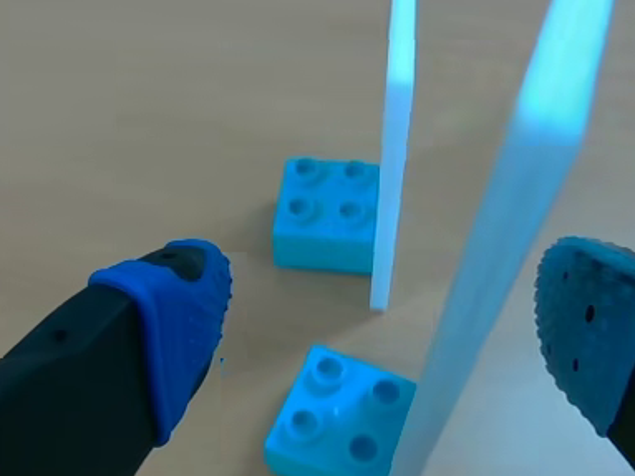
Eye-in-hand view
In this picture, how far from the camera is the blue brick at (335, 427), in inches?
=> Looks like 6.4 inches.
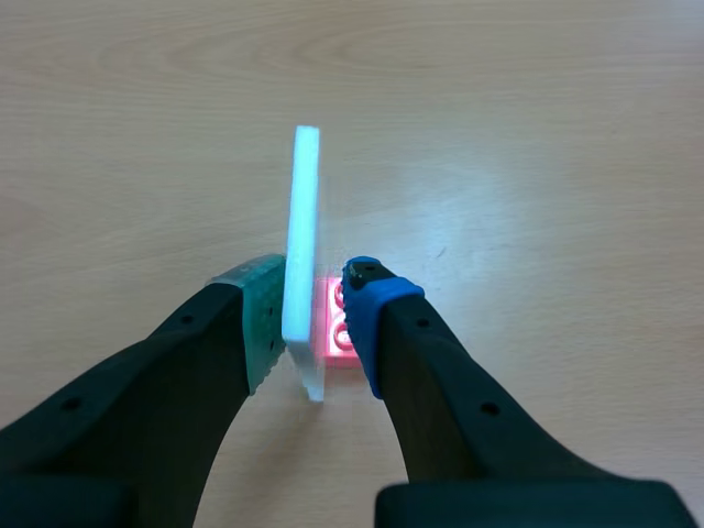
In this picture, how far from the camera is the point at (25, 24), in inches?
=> Looks like 10.3 inches.
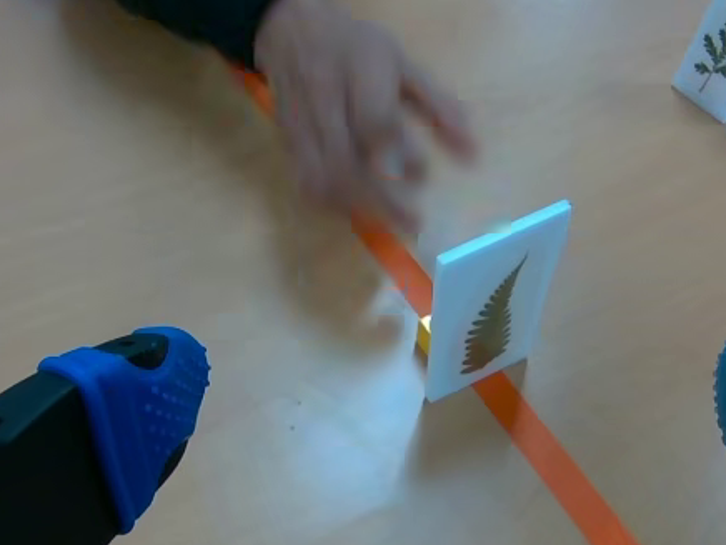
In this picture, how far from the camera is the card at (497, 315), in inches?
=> Looks like 11.3 inches.
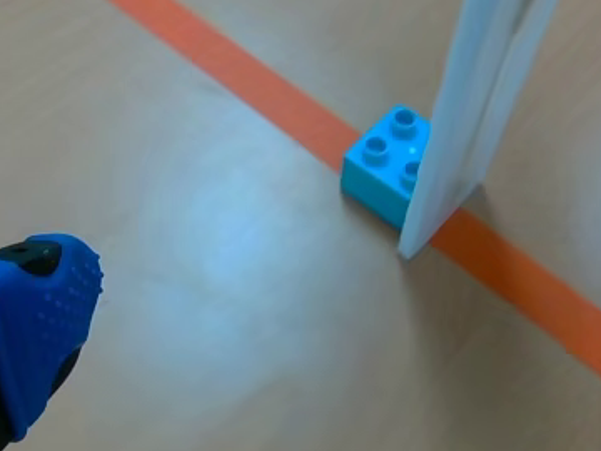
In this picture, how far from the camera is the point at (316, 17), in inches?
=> Looks like 10.3 inches.
